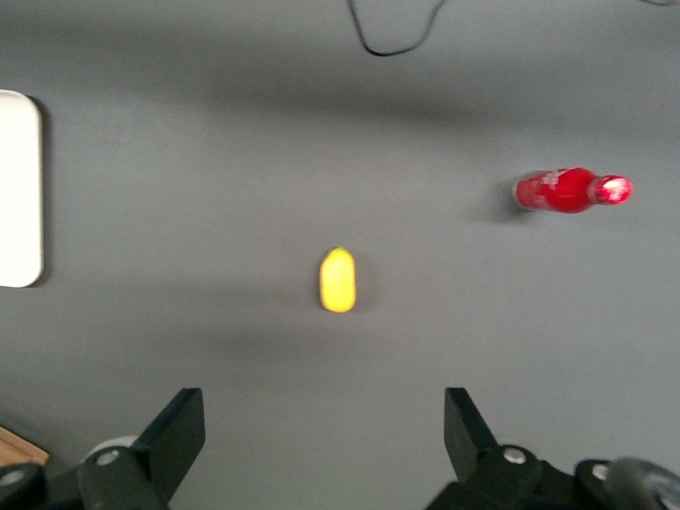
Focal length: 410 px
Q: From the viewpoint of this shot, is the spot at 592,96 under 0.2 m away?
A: No.
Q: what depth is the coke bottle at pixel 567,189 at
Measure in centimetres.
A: About 43.4 cm.
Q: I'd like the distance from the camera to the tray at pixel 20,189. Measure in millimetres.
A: About 559 mm.
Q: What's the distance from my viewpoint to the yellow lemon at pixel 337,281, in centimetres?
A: About 53.1 cm.
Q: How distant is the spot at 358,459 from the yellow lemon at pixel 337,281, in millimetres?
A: About 292 mm.
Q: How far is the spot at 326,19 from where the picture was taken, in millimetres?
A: About 527 mm.
